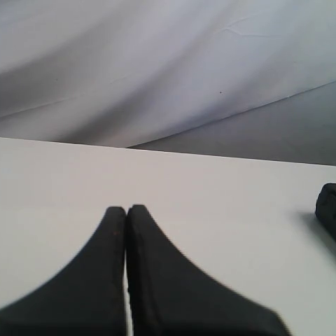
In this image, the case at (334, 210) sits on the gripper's right.
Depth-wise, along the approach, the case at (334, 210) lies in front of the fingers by 31 centimeters.
